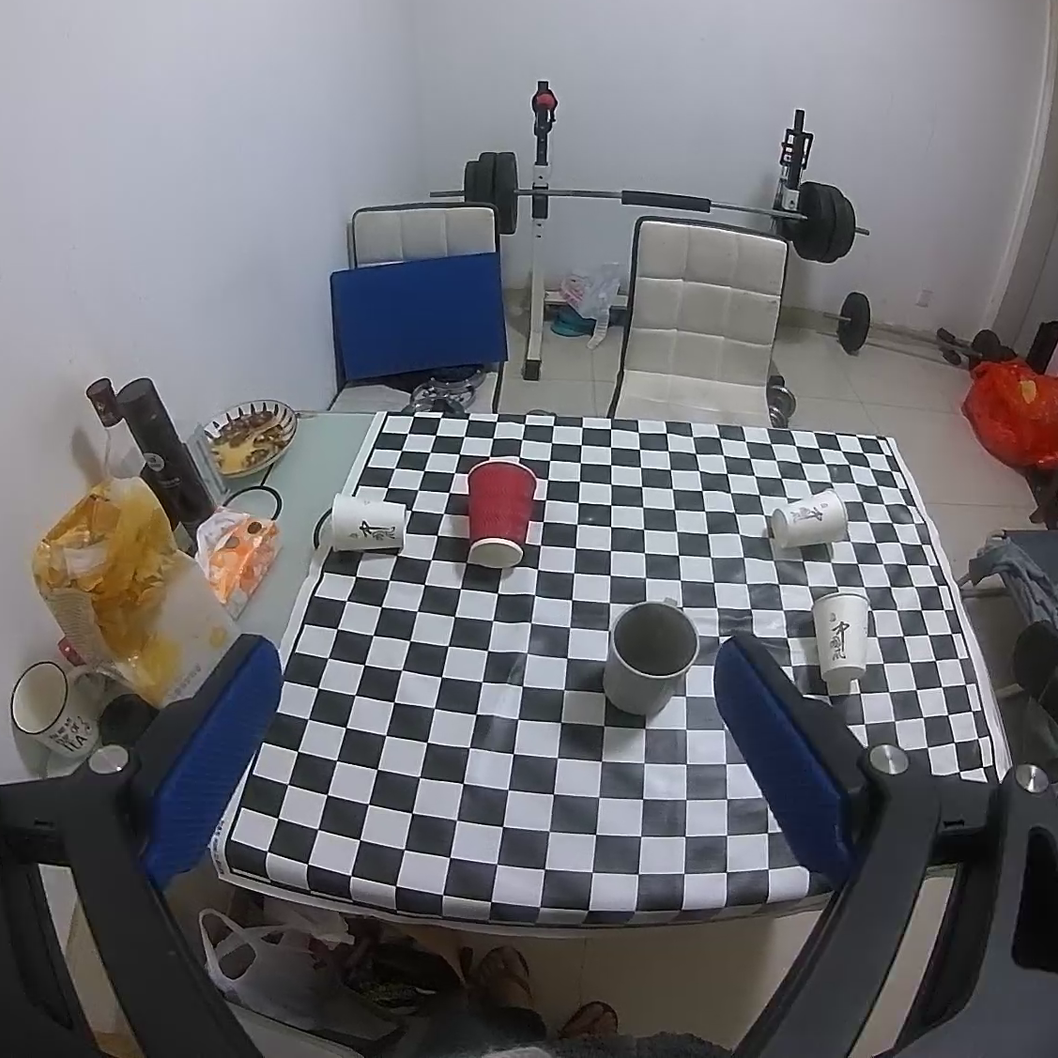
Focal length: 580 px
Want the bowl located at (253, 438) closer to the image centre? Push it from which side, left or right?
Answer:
left
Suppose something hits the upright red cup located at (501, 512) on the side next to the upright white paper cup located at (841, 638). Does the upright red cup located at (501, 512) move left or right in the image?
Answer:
left
